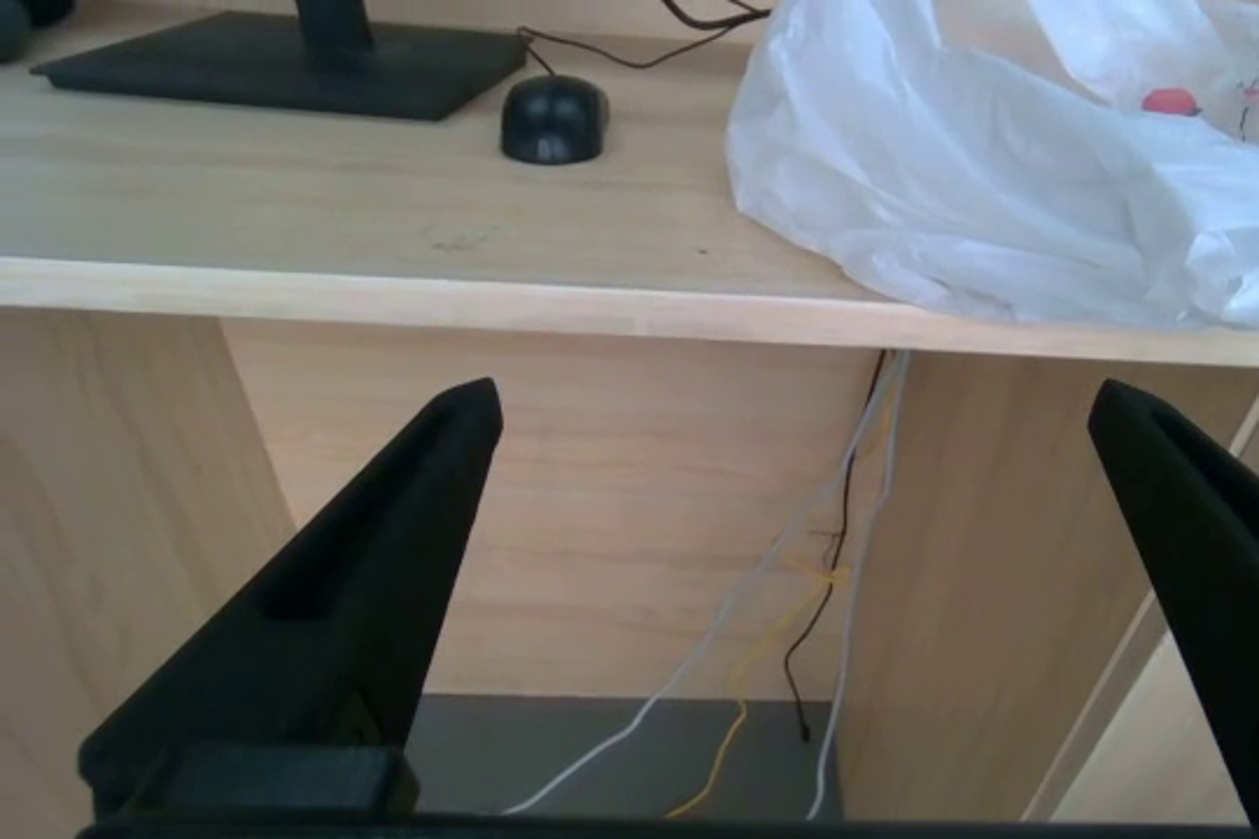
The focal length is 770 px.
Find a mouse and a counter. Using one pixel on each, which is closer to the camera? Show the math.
Mouse: at (556, 117), depth ≈ 36.8 cm
Counter: at (350, 234), depth ≈ 28.8 cm
Compare the depths: 28.8 < 36.8
Answer: counter
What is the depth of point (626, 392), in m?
0.84
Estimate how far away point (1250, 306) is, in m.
0.20
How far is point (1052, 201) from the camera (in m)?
0.23
